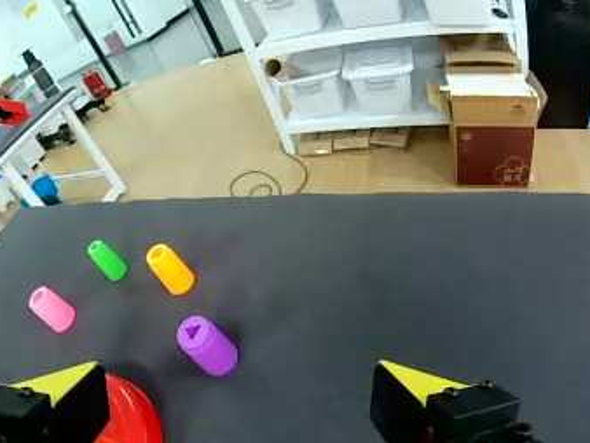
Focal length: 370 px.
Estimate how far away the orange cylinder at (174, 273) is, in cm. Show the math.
Real size: about 6.1 cm
Edges: (152, 246), (187, 290)
Apparent size = sqrt((187 - 152)^2 + (290 - 246)^2) = 56 px
Depth = focal length * real size / apparent size = 370 * 6.1 / 56 = 40.3 cm
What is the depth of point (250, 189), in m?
1.785
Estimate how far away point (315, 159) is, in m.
1.757
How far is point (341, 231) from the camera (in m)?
0.377
